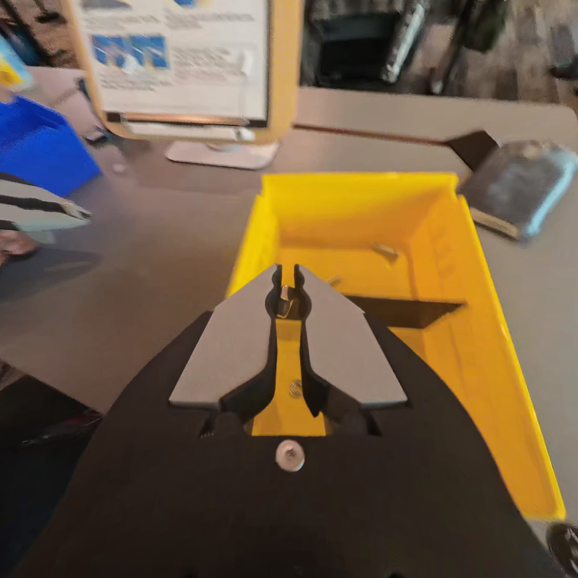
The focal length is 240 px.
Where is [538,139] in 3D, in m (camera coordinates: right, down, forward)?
(0.436, -0.261, 0.423)

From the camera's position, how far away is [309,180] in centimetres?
28.1

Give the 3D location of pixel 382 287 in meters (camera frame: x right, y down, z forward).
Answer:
(0.120, -0.002, 0.312)

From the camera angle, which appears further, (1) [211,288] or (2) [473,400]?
(1) [211,288]

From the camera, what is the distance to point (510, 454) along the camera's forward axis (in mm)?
157

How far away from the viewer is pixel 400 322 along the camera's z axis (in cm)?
26.6

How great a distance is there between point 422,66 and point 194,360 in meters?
3.073

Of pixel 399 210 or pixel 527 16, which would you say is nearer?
pixel 399 210

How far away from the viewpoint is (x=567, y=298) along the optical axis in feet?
0.934

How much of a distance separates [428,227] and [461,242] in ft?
0.227

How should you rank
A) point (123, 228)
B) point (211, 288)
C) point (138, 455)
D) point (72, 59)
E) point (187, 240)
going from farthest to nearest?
1. point (72, 59)
2. point (123, 228)
3. point (187, 240)
4. point (211, 288)
5. point (138, 455)

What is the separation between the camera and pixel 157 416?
60 millimetres

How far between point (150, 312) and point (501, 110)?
734 millimetres

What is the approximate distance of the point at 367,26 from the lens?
3.962 feet

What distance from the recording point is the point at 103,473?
0.164 ft

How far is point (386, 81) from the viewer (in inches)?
54.77

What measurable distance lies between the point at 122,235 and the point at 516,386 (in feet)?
1.696
